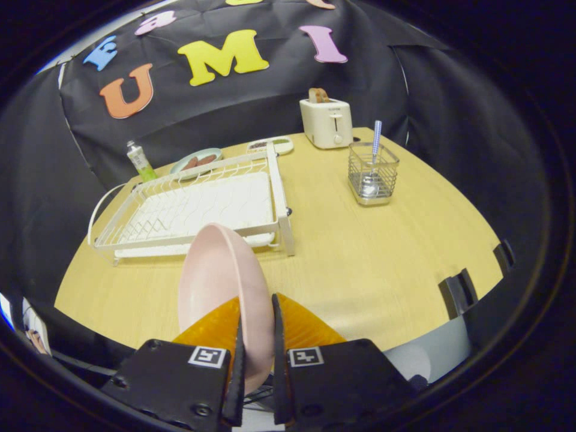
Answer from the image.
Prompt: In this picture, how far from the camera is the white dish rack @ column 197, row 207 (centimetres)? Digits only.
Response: 38.8

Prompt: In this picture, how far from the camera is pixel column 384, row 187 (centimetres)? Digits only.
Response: 33.2

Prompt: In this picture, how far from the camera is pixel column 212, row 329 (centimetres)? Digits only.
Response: 8.3

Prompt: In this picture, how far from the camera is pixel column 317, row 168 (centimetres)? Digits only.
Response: 49.0

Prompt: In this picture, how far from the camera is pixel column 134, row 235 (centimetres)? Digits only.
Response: 34.0

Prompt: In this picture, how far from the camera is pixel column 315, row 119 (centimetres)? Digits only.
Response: 49.7

